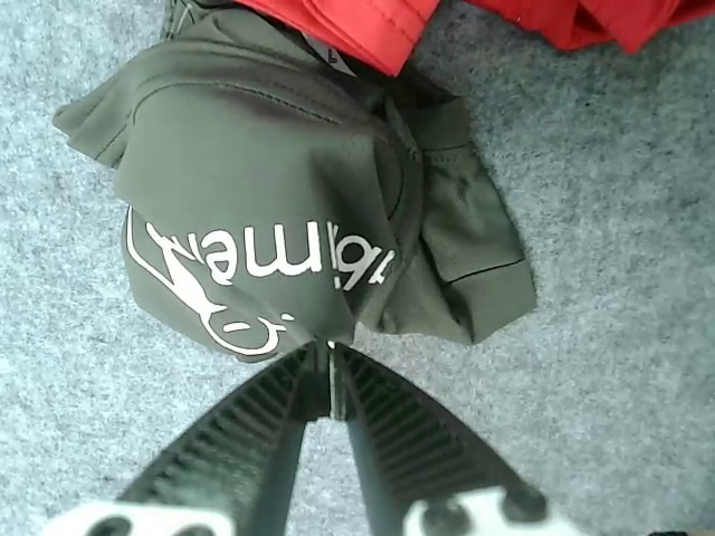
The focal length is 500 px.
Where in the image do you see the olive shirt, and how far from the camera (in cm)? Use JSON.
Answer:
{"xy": [269, 213], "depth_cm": 12.9}

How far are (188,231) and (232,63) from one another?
0.06m

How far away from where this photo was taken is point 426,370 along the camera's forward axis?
231mm

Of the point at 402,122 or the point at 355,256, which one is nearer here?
the point at 355,256

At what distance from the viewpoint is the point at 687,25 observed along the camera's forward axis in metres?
0.18

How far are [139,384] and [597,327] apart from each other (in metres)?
0.22

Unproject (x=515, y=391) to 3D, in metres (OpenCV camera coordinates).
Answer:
(0.072, 0.055, 0.229)

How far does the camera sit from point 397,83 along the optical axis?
19.2cm

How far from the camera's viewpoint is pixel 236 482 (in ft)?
0.26

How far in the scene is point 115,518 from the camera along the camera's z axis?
0.230ft

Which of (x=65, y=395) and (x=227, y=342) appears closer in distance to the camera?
(x=227, y=342)

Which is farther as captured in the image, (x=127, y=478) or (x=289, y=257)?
(x=127, y=478)

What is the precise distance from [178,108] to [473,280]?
0.414ft

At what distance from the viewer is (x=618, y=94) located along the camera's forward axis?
0.624 ft

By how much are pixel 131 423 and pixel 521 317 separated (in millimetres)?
199

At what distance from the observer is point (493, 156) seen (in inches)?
7.94

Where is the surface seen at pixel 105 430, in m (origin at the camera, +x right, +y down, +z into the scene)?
(-0.129, 0.083, 0.262)

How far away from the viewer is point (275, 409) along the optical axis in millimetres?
100
